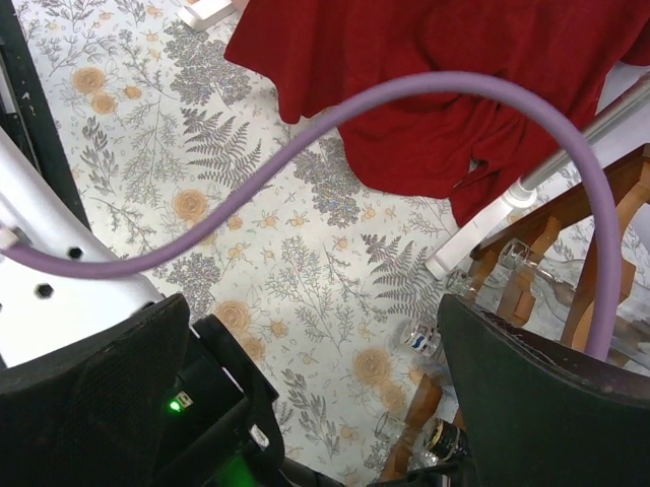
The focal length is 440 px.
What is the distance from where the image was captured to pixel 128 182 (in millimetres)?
524

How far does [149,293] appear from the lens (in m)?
0.187

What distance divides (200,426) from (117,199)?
1.307 ft

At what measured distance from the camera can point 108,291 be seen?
6.95 inches

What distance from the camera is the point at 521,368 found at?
90 millimetres

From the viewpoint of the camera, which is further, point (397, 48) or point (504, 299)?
point (397, 48)

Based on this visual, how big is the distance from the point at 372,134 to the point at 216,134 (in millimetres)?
200

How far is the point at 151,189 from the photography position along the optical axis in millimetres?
527

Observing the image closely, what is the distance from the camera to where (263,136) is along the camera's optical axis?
1.909 feet

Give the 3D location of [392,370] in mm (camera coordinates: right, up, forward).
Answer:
(79, -150, 515)

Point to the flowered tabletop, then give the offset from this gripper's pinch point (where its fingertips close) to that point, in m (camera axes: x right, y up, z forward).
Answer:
(218, 132), offset (-0.135, 0.165, 0.421)

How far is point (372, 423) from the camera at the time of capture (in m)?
0.491

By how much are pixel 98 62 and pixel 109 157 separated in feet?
0.467

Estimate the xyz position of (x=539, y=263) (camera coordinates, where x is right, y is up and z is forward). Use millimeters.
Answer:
(217, -20, 444)

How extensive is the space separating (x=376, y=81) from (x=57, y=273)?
38.1cm

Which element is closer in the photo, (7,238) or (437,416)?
(7,238)

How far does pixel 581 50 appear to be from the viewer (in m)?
0.546

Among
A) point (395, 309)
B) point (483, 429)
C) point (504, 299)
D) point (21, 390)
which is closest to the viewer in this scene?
point (21, 390)
